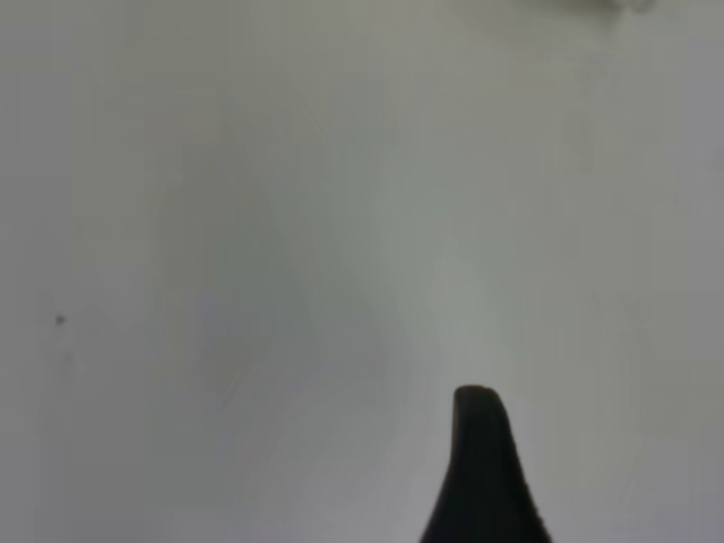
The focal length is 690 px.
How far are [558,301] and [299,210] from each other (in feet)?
0.504

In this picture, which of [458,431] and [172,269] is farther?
[172,269]

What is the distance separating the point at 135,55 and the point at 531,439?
0.986ft

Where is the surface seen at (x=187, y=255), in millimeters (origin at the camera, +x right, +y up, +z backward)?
(-98, 13, -374)

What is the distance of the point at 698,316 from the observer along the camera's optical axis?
0.398m

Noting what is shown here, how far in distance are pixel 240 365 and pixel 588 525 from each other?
21.2 centimetres

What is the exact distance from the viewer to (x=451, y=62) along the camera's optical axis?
1.280 ft

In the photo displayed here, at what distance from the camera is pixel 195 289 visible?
0.373m

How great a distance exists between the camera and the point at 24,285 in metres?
0.366

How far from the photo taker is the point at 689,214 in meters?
0.399

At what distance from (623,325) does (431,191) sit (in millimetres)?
133

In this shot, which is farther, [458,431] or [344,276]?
[344,276]

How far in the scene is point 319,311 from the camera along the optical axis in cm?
37.9

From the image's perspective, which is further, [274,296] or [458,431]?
[274,296]

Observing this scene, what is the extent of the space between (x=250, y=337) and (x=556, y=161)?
7.77 inches

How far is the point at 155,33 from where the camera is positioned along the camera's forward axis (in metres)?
0.376

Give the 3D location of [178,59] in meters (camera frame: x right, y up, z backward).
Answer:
(-0.103, 0.119, -0.377)

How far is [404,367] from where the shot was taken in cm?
38.2

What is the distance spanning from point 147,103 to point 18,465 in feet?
0.661

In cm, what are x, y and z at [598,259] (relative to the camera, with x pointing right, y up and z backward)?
(13.0, 1.1, -39.4)

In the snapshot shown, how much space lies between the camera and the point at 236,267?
0.376 m
